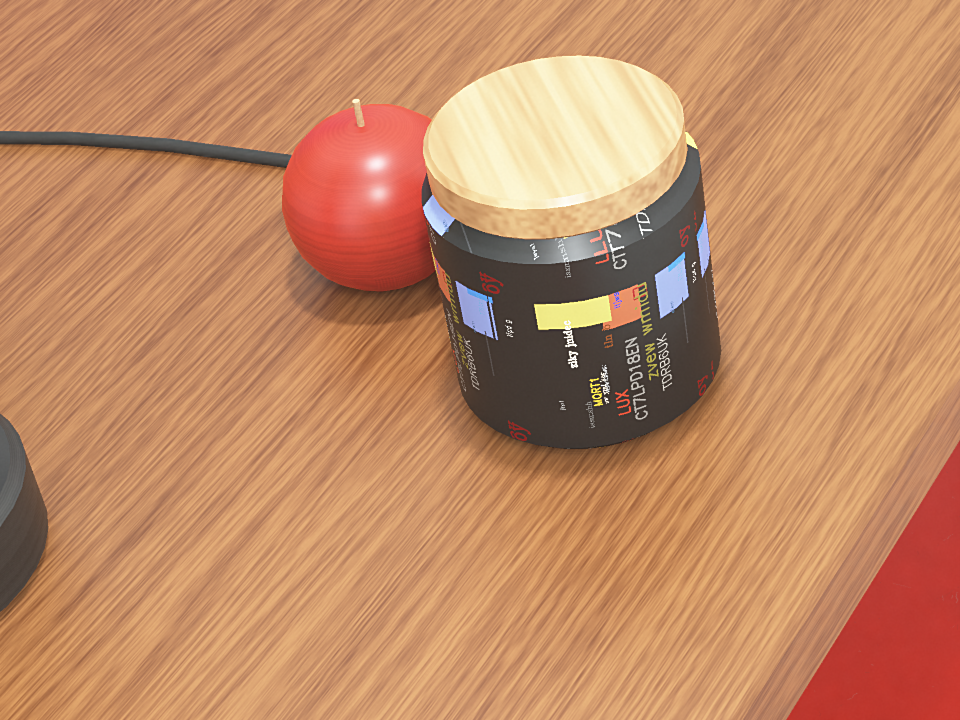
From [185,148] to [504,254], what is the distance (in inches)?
10.06

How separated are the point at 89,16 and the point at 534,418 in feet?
1.24

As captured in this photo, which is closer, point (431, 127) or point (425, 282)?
point (431, 127)

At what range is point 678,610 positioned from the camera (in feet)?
2.30

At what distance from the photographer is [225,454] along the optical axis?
2.580ft

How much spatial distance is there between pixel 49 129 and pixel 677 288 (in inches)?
13.40

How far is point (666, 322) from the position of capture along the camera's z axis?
0.73 metres

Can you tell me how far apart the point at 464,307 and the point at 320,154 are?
0.342ft

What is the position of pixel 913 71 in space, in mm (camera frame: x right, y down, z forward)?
(167, -111, 898)

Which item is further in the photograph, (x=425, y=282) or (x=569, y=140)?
(x=425, y=282)

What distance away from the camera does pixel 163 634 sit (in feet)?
2.38

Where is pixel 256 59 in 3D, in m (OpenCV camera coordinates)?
(-0.094, -0.126, 0.978)

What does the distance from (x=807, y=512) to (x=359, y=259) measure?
186 mm

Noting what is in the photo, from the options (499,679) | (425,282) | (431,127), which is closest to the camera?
(499,679)

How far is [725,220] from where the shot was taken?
84.4 centimetres

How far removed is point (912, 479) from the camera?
74.6 cm

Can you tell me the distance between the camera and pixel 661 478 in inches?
29.33

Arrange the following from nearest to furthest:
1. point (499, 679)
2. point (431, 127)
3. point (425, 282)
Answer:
point (499, 679)
point (431, 127)
point (425, 282)

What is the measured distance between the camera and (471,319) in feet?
2.42

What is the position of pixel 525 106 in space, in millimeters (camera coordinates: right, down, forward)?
(14, -80, 736)

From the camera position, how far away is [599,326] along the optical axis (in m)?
0.72

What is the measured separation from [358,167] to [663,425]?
0.14m

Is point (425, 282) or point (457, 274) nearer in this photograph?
point (457, 274)
